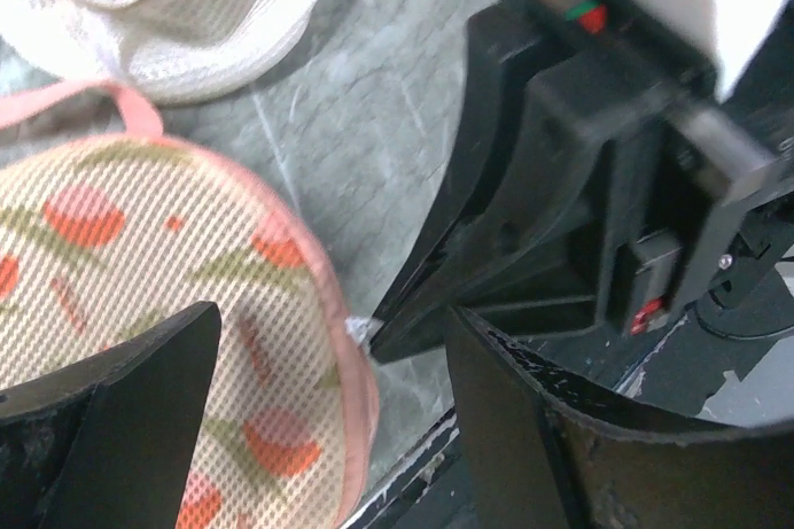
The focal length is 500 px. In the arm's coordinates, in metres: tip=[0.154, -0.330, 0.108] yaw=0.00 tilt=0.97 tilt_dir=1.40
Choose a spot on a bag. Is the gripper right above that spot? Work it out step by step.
Bag: at (95, 265)
Going straight down, the gripper lands at: (318, 311)
Offset right in the image ≈ -0.076 m
Offset up in the image ≈ 0.014 m
Image right, in the arm's axes = (cos(yaw), sin(yaw)) = (cos(0.00), sin(0.00)) = (1.000, 0.000)
Image up, in the arm's axes = (-sin(yaw), cos(yaw)) = (0.000, 1.000)
Move = offset right × image right + offset up × image up = -0.076 × (1.000, 0.000) + 0.014 × (0.000, 1.000) = (-0.076, 0.014) m
New position = tip + move = (0.154, -0.330) + (-0.076, 0.014) = (0.078, -0.316) m
Distance to move = √((-0.076)² + 0.014²) = 0.077 m
Lined up (within 0.02 m)? 0.077 ≥ 0.02, so no
